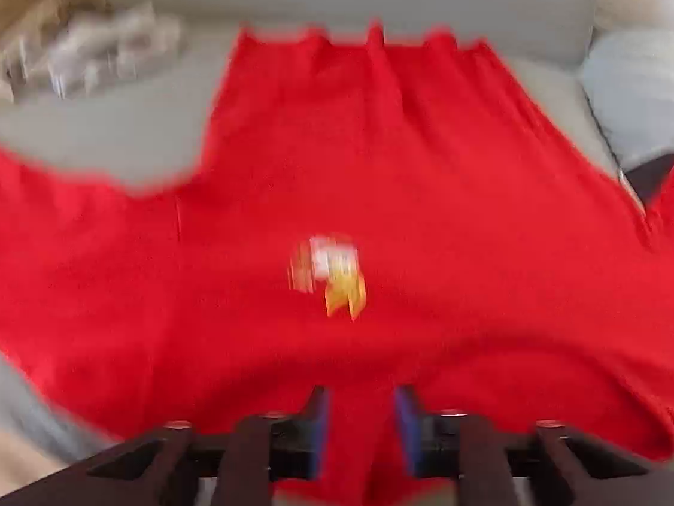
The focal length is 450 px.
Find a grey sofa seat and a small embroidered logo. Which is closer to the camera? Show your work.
Grey sofa seat: at (83, 138), depth ≈ 33.4 cm
Small embroidered logo: at (331, 281), depth ≈ 24.4 cm
Compare the depths: 24.4 < 33.4
Closer: small embroidered logo
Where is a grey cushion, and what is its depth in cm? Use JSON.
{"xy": [656, 78], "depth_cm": 47.6}
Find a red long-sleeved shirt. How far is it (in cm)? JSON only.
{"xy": [364, 179], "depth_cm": 32.6}
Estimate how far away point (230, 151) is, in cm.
33.0
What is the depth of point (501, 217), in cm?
31.1
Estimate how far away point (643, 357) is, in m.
0.231
